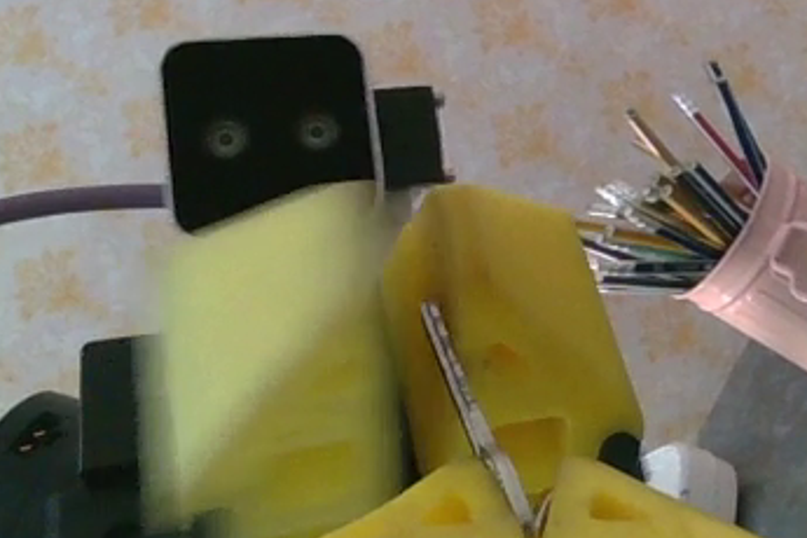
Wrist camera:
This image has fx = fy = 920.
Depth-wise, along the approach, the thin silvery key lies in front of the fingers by 9 millimeters.
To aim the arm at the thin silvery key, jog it 10 millimeters left and 9 millimeters up.
